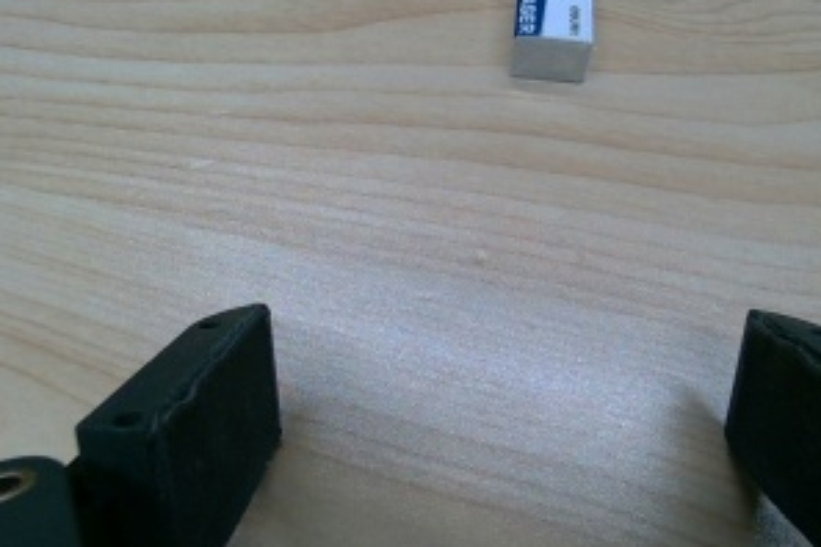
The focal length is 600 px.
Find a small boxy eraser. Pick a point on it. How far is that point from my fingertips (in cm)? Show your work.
Where the fingertips would meet: pixel (499, 357), depth ≈ 11.2 cm
Small boxy eraser: pixel (554, 59), depth ≈ 13.5 cm
Ahead = object depth - fingertip depth = 13.5 - 11.2 = 2.3 cm
Right of the fingertips ≈ 1.4 cm
Down from the fingertips ≈ -6.6 cm
Straight-line distance = √(ahead² + right² + down²) = √(2.3² + 1.4² + (-6.6)²) = 7.1 cm
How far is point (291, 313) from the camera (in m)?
0.11
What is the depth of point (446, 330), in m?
0.11
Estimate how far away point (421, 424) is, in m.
0.10
